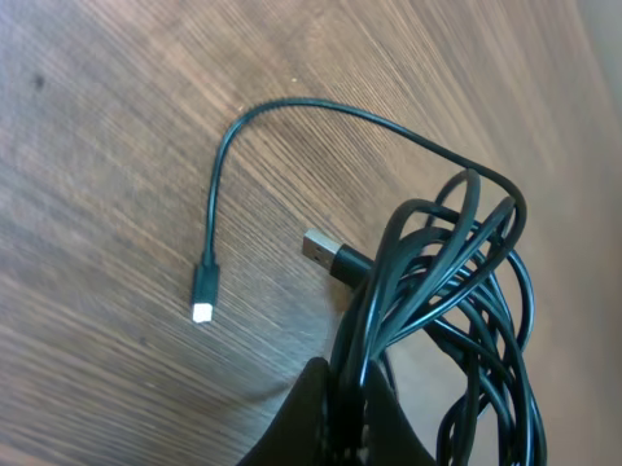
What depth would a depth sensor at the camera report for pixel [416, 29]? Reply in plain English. That's 24.8 cm.
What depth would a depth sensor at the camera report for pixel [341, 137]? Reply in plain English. That's 21.3 cm.
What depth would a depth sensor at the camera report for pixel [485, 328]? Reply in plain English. That's 13.0 cm.
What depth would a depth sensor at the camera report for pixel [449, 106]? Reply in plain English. That's 26.7 cm.
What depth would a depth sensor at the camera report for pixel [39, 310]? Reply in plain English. That's 13.8 cm.
